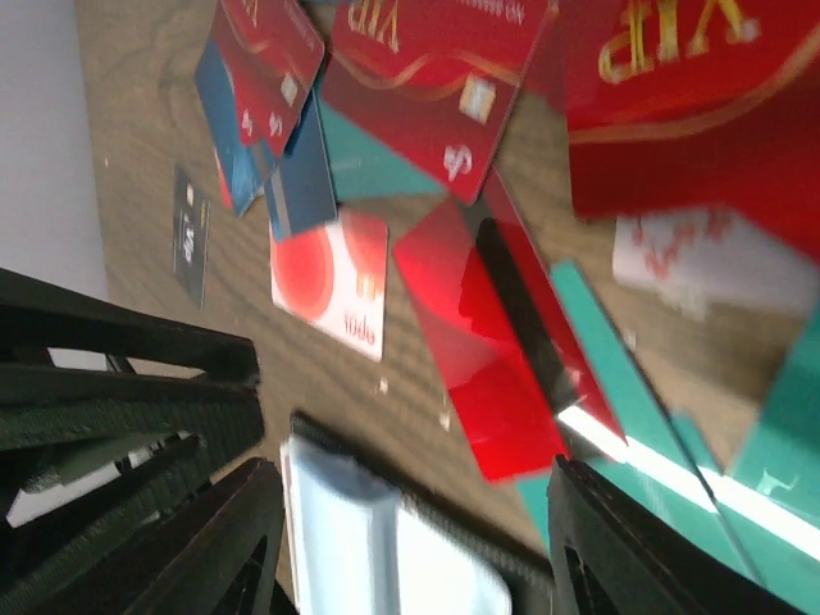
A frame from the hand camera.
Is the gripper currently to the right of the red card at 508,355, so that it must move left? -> Nope.
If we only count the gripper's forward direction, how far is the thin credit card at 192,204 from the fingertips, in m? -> 0.233 m.
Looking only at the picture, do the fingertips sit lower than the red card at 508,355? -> Yep.
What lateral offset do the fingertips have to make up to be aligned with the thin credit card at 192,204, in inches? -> Left by 5.4 in.
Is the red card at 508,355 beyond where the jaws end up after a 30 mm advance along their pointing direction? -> Yep.
